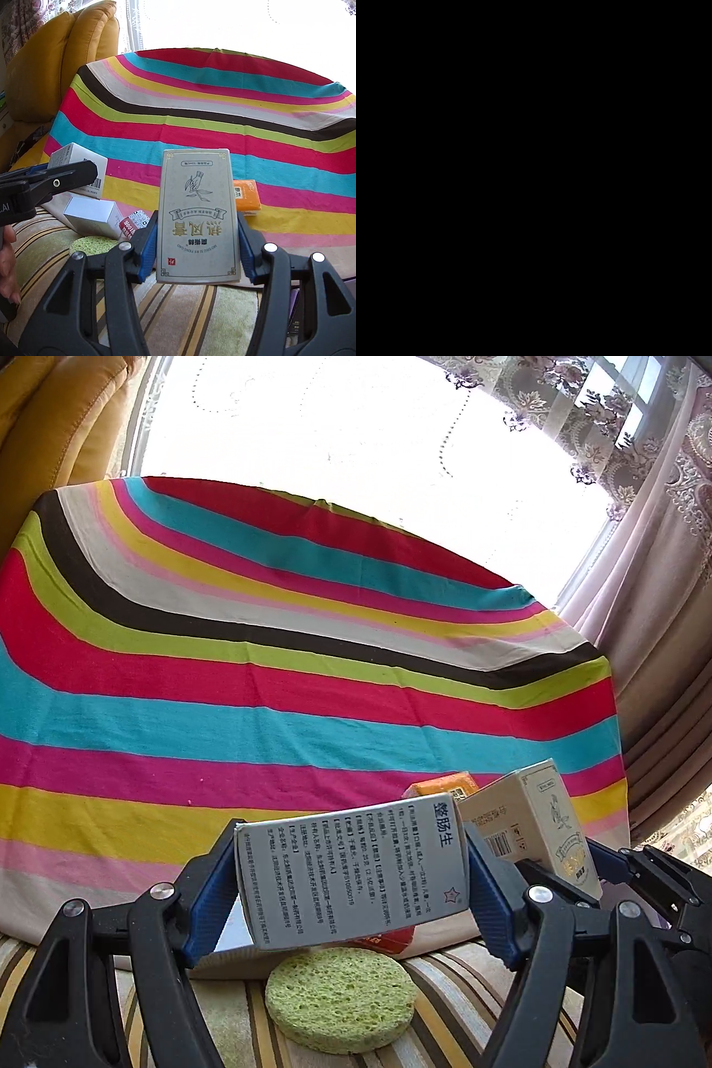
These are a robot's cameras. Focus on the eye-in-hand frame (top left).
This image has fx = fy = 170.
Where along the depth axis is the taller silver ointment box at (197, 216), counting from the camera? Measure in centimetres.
The taller silver ointment box at (197, 216) sits about 10.2 cm away.
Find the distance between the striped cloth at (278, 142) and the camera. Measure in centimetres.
It's about 35.0 cm away.
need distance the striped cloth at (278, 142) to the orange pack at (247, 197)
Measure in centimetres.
Close to 19.8 cm.
